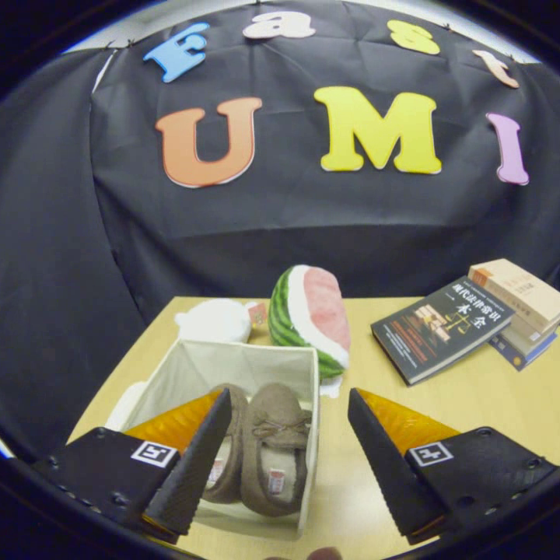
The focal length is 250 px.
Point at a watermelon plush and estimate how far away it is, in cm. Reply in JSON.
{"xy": [307, 313], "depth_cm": 40.6}
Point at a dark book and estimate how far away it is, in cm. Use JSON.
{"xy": [449, 323], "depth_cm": 41.4}
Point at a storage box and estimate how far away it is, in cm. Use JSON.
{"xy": [200, 364], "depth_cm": 31.4}
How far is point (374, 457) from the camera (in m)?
0.09
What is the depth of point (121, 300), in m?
0.78
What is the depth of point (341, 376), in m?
0.41
